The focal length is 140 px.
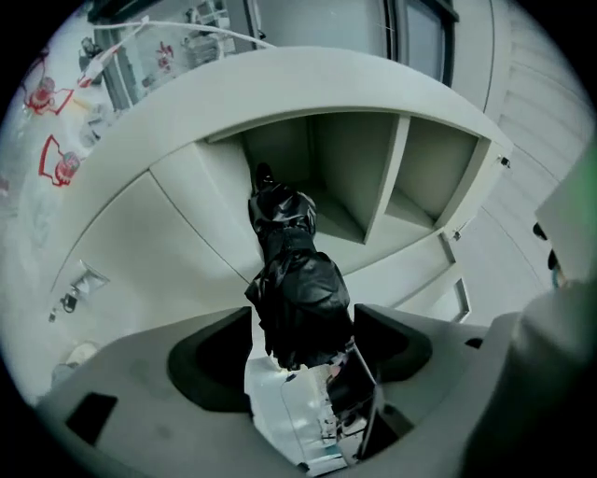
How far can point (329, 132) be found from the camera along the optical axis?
0.285 m

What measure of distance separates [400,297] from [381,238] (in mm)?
137

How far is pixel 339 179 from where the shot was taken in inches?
12.97

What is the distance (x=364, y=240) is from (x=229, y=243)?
0.919ft

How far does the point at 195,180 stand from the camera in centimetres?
6.6

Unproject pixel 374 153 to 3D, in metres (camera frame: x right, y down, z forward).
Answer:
(0.112, -0.127, 0.177)

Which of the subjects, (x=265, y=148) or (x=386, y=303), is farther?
(x=265, y=148)

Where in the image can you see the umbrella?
(297, 289)

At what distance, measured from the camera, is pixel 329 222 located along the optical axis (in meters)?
0.353

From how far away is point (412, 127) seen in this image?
0.249 meters

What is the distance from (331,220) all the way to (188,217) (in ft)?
1.055

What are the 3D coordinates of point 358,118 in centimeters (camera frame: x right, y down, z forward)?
(9.5, -19.4, 17.6)

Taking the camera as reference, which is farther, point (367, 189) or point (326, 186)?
point (326, 186)

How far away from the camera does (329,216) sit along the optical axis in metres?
0.368

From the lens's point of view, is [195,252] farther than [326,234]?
No

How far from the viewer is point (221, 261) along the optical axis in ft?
0.369

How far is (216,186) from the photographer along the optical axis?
0.251 feet

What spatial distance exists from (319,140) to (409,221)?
1.119ft
